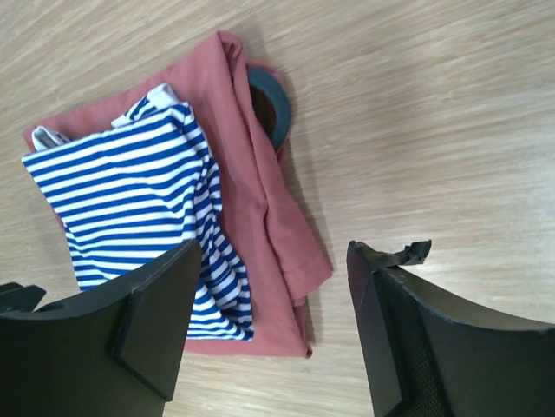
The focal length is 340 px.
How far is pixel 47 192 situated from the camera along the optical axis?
0.282 meters

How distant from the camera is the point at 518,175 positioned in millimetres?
184

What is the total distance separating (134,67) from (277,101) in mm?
156

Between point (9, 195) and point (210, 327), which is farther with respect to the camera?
point (9, 195)

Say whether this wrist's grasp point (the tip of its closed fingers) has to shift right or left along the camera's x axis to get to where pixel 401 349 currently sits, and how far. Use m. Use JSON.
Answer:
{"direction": "right", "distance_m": 0.034}

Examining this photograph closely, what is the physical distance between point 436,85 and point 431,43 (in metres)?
0.023

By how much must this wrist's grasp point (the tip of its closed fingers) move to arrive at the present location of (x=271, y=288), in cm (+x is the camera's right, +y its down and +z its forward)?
(-0.2, 3.9, 9.0)

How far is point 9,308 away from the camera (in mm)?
262

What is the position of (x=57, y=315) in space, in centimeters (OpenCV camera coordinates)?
(-4.0, 2.0, 6.1)

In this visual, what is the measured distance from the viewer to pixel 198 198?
0.728 ft

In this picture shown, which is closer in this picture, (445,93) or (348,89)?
(445,93)

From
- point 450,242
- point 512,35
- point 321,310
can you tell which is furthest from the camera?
point 321,310

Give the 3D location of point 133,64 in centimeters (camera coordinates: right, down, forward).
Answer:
(-12.6, -12.5, 29.3)

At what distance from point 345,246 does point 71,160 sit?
0.710ft

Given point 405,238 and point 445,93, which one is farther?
point 405,238

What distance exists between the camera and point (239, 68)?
0.209 meters

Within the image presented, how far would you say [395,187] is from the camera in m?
0.216

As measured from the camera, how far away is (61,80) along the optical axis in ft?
1.121

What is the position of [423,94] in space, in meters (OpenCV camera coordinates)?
(0.084, -0.066, 0.197)

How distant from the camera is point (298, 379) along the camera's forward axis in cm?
28.5

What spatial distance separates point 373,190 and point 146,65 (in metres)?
0.216

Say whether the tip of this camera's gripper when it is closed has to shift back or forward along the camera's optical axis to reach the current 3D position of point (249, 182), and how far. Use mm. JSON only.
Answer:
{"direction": "forward", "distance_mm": 77}

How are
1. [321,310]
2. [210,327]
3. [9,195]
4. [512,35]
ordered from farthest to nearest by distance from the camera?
1. [9,195]
2. [321,310]
3. [210,327]
4. [512,35]

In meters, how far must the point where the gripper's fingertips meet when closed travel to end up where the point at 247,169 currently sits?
0.088

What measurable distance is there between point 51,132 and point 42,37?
0.128 metres

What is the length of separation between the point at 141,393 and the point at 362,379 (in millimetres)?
213

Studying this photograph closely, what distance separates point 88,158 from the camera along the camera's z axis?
250 millimetres
